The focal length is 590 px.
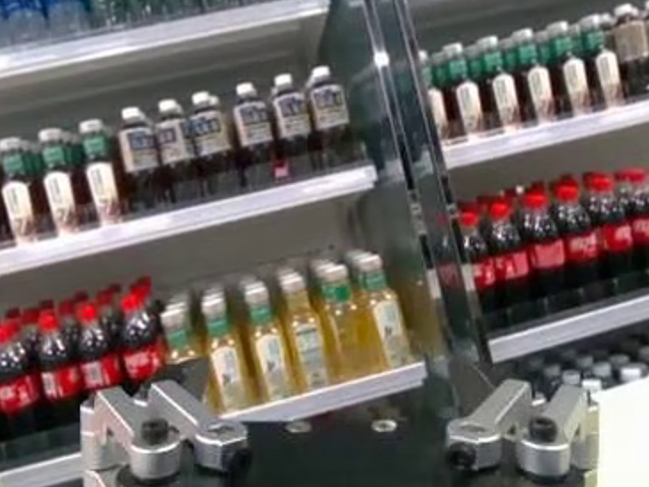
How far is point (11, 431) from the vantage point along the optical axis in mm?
963

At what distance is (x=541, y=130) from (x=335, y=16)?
0.44 m

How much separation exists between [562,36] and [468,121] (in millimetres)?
264

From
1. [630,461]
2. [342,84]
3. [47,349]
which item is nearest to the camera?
[630,461]

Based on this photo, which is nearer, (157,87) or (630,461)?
(630,461)

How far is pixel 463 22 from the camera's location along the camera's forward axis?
139.6cm

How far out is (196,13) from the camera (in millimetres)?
1068

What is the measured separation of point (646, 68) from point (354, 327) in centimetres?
78.6

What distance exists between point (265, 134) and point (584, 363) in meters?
0.79

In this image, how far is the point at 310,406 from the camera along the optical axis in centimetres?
99.9

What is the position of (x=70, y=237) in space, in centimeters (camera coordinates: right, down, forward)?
(-43.1, -1.1, 96.8)

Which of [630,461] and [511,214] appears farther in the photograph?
[511,214]

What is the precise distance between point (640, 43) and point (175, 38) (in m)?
0.91

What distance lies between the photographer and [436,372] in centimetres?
99.8

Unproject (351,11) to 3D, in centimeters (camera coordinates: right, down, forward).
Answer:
(4.4, -39.7, 99.5)

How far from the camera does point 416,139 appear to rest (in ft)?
3.17

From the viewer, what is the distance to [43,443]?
96.5cm

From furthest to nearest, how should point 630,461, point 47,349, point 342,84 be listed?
point 342,84 → point 47,349 → point 630,461

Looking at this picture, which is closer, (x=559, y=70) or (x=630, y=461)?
(x=630, y=461)

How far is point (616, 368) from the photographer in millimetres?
1217

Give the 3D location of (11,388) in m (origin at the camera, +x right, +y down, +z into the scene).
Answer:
(-0.521, 0.241, 0.950)

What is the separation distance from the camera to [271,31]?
1.12 metres

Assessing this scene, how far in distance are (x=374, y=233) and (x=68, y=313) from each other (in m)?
0.60
